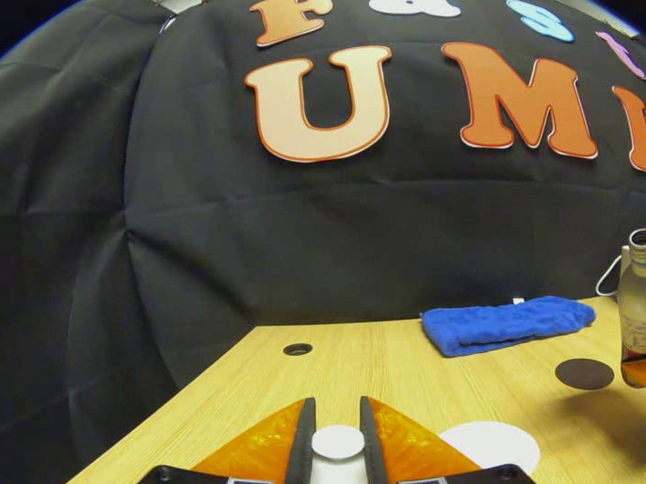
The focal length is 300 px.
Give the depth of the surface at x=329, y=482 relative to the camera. Approximately 2.7 inches.
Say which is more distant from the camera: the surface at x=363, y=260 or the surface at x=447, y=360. The surface at x=363, y=260.
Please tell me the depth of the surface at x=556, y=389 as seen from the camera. Approximately 9.0 inches.
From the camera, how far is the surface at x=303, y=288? Approximately 24.4 inches.
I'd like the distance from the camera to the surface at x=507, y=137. Approximately 18.9 inches.
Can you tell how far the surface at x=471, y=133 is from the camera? Approximately 19.7 inches.
